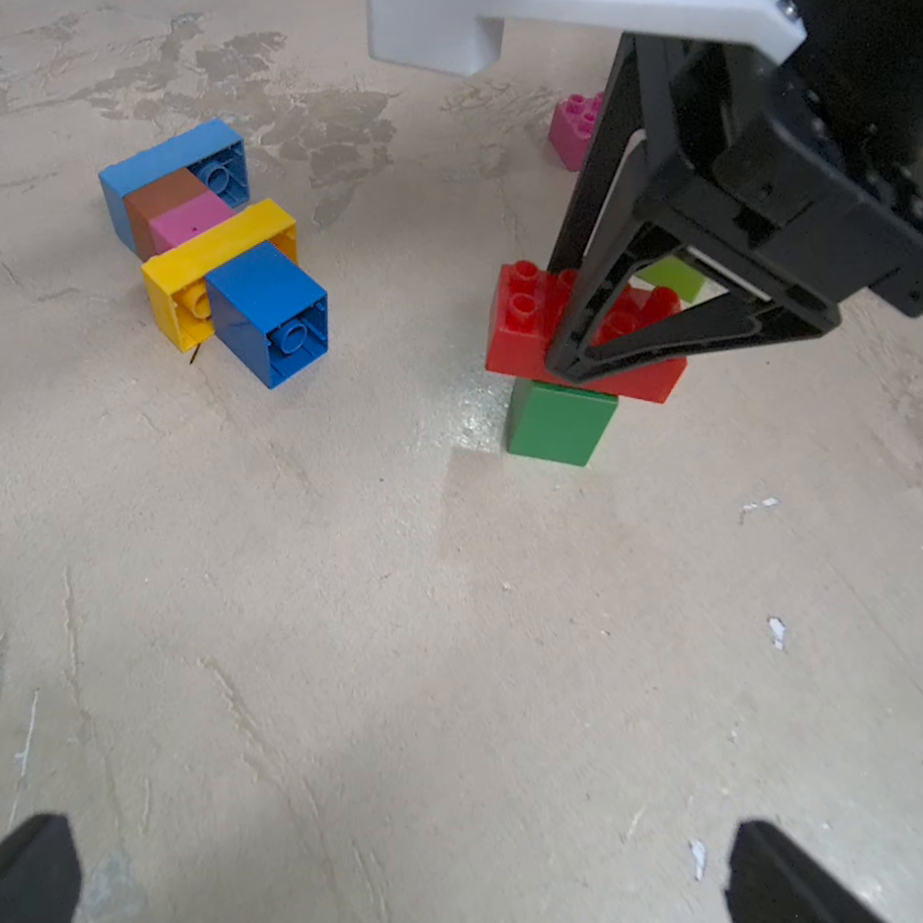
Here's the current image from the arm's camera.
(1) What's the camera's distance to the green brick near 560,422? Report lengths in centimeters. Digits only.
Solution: 24.6
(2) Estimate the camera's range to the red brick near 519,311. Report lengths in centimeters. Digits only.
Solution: 22.6
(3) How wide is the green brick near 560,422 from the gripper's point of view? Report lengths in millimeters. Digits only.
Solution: 36
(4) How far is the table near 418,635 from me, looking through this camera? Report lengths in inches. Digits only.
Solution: 8.7
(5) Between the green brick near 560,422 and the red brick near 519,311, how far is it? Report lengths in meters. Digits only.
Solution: 0.043
